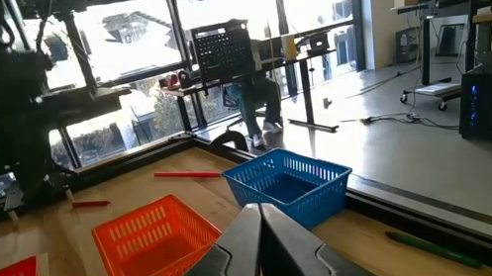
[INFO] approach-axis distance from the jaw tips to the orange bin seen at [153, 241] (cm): 27.3
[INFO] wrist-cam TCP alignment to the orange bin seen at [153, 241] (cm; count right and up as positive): [-11.8, -19.8]
